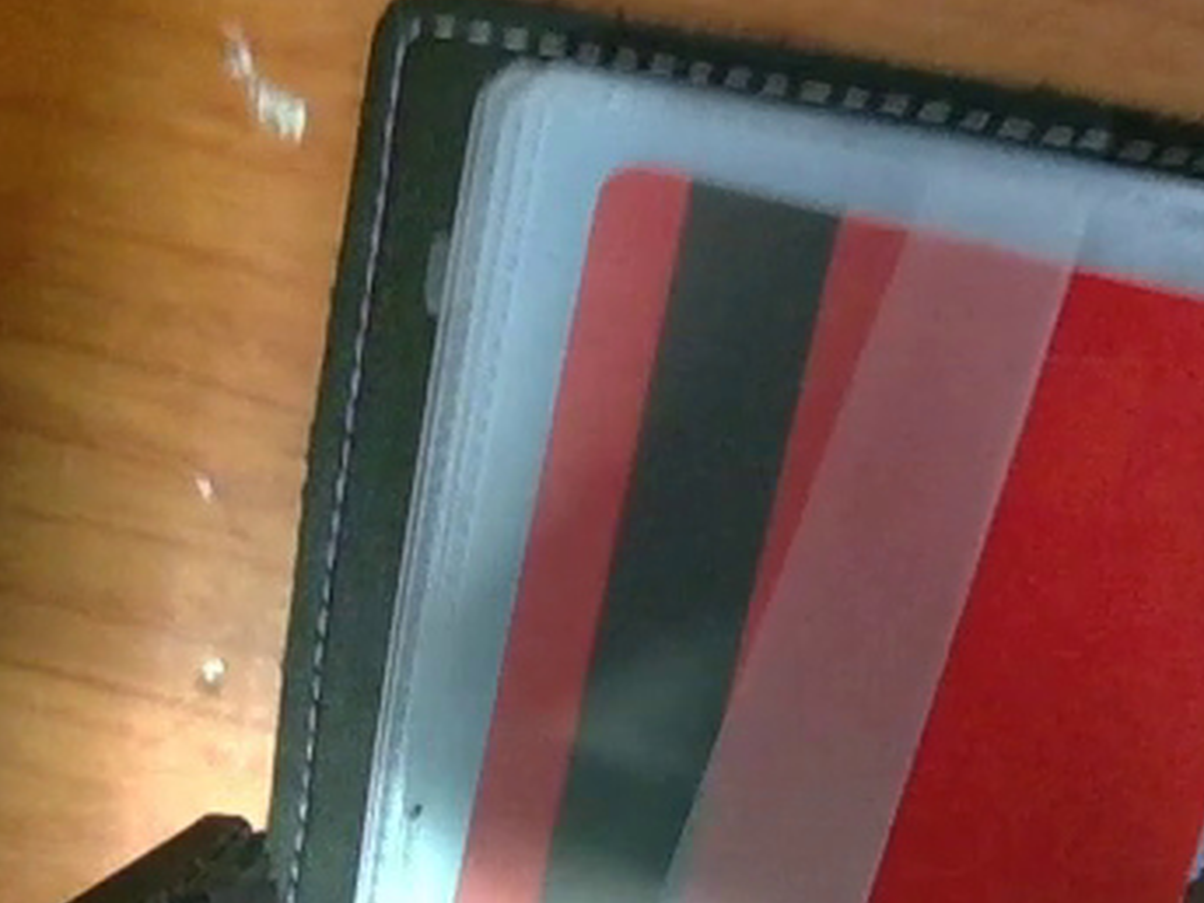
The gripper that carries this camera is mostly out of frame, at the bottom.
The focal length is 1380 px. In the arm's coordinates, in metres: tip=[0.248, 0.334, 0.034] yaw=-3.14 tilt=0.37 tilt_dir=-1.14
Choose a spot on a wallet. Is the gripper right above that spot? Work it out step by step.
Wallet: pixel (897, 505)
Going straight down, the gripper lands at: (762, 833)
Offset right in the image ≈ 0.010 m
Offset up in the image ≈ 0.026 m
Image right, in the arm's axes = (cos(yaw), sin(yaw)) = (cos(-3.14), sin(-3.14)) = (-1.000, -0.002)
Image up, in the arm's axes = (-sin(yaw), cos(yaw)) = (0.002, -1.000)
Move = offset right × image right + offset up × image up = 0.010 × (-1.000, -0.002) + 0.026 × (0.002, -1.000) = (-0.010, -0.026) m
Target = tip + move = (0.248, 0.334) + (-0.010, -0.026) = (0.238, 0.308) m
Distance to move = √((-0.010)² + (-0.026)²) = 0.028 m
Lined up (within 0.02 m)? 0.028 ≥ 0.02, so no
